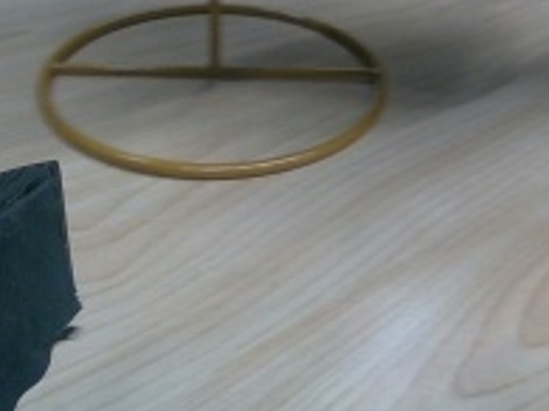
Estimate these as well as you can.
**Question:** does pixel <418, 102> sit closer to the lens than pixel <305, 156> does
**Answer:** No

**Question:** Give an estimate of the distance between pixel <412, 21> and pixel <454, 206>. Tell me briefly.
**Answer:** Somewhere around 171 millimetres.

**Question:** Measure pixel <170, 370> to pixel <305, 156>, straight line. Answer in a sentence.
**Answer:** The distance is about 104 millimetres.

